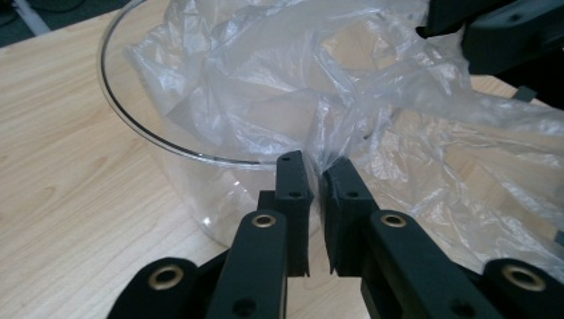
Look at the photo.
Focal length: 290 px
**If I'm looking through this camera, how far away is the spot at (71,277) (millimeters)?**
226

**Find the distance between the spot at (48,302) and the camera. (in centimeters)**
21.5

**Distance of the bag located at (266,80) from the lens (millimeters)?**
158

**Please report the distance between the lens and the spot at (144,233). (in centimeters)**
24.9

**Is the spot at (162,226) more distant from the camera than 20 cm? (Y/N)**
Y.

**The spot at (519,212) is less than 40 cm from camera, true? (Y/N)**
Y.

